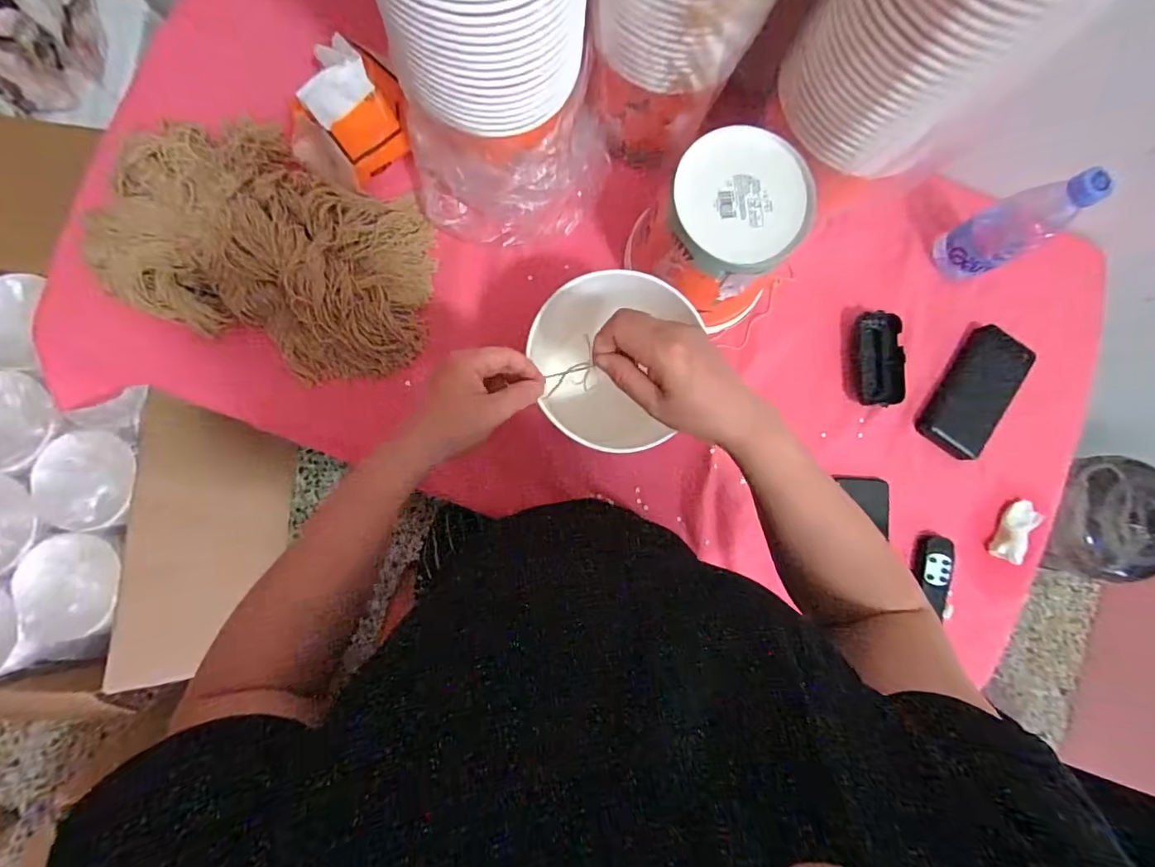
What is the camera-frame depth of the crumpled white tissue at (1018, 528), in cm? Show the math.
Edge pixels: (1030, 501), (1002, 560)
Real span parallel to the image plane ~ 8.1 cm
Span in pixels = sqrt((1030 - 1002)**2 + (560 - 501)**2) = 65 px
Focal length ~ 490 px
Distance from the camera = focal length * real span / span in pixels = 490 * 8.1 / 65 = 61.1 cm
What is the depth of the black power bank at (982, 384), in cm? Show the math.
Edge pixels: (1009, 334), (941, 449)
Real span parallel to the image plane ~ 16.3 cm
Span in pixels = sqrt((1009 - 941)**2 + (449 - 334)**2) = 134 px
Distance from the camera = focal length * real span / span in pixels = 490 * 16.3 / 134 = 59.6 cm
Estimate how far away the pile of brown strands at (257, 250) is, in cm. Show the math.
Edge pixels: (85, 214), (418, 355)
Real span parallel to the image plane ~ 37.7 cm
Span in pixels = sqrt((418 - 85)**2 + (355 - 214)**2) = 362 px
Distance from the camera = focal length * real span / span in pixels = 490 * 37.7 / 362 = 51.0 cm
